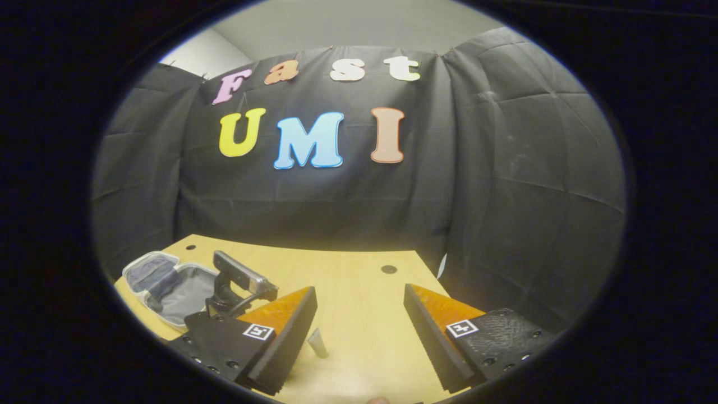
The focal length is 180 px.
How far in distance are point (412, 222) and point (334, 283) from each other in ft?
1.55

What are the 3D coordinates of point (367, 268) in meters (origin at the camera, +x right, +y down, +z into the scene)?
(0.021, 0.226, 0.549)

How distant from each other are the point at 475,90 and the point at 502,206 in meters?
0.64

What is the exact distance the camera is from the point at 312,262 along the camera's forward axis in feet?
1.85

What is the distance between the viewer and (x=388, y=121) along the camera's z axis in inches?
28.22

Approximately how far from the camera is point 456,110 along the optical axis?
0.69 m

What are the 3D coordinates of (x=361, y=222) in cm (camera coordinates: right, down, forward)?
(0.4, 7.8, 78.0)

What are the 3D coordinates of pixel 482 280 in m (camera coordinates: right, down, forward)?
(0.507, 0.349, 0.558)

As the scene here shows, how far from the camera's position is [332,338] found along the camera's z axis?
263 mm

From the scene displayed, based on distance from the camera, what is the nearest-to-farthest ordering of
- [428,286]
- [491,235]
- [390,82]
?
[428,286], [491,235], [390,82]

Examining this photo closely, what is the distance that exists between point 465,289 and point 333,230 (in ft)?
2.25

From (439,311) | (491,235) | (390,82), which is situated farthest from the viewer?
(390,82)

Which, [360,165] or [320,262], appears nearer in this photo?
[320,262]

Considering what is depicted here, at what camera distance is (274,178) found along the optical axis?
0.74 meters

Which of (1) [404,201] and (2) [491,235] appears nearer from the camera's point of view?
(2) [491,235]

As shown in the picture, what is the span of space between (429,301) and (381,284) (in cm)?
39.1

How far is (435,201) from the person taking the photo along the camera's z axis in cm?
76.3

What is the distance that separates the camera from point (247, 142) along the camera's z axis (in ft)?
2.36

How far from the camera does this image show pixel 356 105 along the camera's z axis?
2.336 ft

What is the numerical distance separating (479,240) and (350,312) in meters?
0.58

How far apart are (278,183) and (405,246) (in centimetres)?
67.3

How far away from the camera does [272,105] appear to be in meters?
0.70

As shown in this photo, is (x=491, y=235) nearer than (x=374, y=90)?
Yes
